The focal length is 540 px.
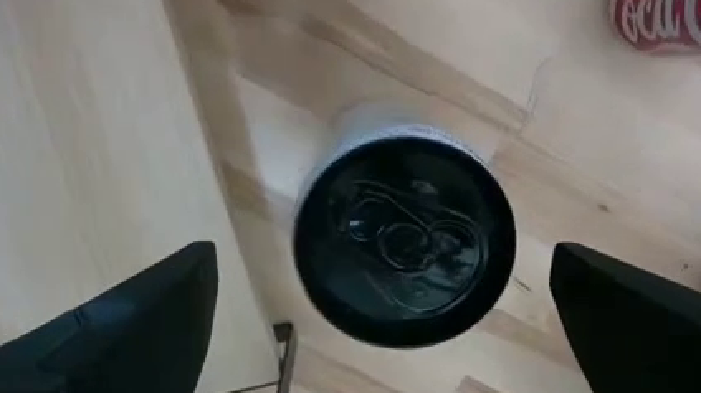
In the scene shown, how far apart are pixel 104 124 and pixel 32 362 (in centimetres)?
19.5

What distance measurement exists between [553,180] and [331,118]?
4.81 inches

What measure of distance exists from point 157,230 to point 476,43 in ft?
0.590

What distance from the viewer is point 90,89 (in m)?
0.231

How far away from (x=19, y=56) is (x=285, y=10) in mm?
122

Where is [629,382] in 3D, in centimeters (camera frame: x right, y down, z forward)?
(4.3, 2.9, 8.4)

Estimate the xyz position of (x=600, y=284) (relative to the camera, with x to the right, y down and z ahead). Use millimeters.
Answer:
(41, 15, 90)

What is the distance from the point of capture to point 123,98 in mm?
232

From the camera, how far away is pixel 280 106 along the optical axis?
0.914 ft

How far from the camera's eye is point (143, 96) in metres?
0.232

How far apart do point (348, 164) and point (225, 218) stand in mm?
130

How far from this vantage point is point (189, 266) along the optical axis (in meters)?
0.091

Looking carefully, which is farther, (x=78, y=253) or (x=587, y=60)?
(x=587, y=60)

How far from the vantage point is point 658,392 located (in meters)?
0.078

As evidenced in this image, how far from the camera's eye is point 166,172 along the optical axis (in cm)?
24.0

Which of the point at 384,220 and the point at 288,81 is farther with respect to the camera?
the point at 288,81

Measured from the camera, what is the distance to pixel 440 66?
0.896 ft

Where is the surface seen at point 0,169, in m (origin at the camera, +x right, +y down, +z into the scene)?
(-0.158, -0.012, 0.240)

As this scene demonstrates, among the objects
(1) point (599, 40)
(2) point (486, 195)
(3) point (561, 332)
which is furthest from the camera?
(3) point (561, 332)

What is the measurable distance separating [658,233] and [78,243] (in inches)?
11.70

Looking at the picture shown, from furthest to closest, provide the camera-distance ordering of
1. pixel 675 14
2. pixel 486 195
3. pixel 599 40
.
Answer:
pixel 599 40
pixel 675 14
pixel 486 195

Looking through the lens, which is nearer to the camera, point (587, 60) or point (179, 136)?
point (179, 136)

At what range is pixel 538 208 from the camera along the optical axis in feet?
0.952
